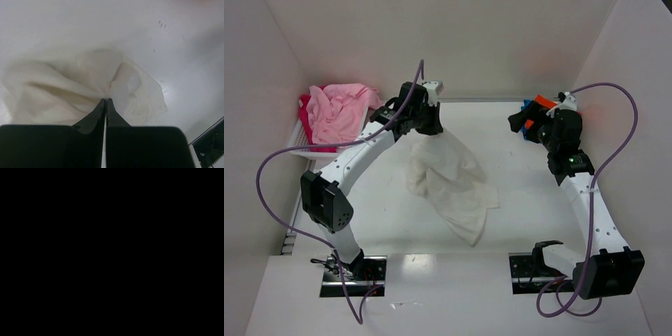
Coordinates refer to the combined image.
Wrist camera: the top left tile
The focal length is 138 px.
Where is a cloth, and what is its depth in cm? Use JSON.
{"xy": [67, 84], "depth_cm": 33.7}
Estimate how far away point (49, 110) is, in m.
0.328
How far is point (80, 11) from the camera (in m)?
0.344
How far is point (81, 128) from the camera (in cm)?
7.2
